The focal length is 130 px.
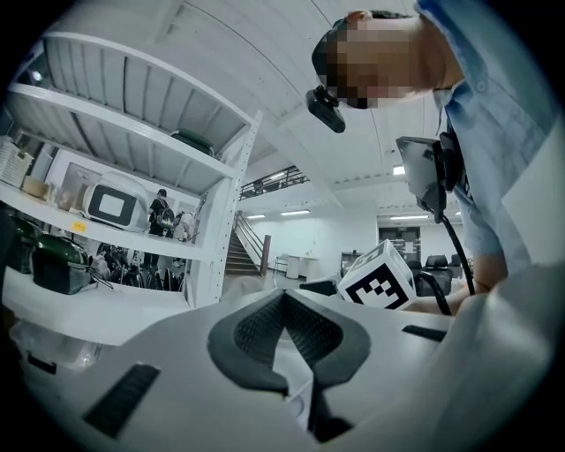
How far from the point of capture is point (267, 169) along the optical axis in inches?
171.86

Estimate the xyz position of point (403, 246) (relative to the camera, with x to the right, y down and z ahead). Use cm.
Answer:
(481.9, 82.8, 416.0)

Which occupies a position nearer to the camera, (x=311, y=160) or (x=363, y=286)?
(x=363, y=286)

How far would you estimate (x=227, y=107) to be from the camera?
60.5cm

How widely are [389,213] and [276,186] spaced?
3933 mm

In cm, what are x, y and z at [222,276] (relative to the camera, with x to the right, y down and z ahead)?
(-28.4, 24.3, 58.2)

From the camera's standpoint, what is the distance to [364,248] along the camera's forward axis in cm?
332.6

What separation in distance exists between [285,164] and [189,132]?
3.662 m

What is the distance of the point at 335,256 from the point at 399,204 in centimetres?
256.2

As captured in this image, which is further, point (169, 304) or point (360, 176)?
point (360, 176)

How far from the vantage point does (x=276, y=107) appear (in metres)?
1.459

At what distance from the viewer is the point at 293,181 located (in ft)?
13.278

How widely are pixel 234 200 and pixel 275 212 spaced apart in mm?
4841

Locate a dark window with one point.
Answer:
[113, 206]

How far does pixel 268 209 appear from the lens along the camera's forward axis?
5202 millimetres

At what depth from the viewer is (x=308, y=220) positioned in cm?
455.6

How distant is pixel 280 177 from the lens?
14.867ft
